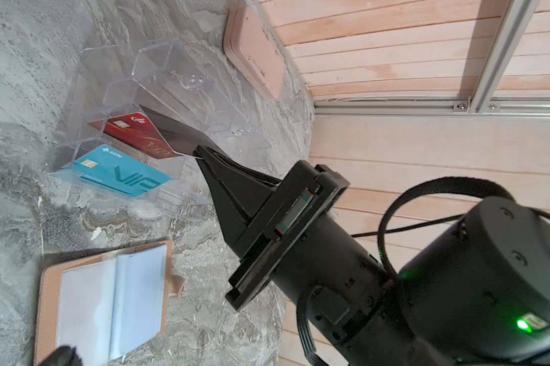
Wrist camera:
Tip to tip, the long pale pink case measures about 0.159 m.
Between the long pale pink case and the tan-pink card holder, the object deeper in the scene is the long pale pink case.
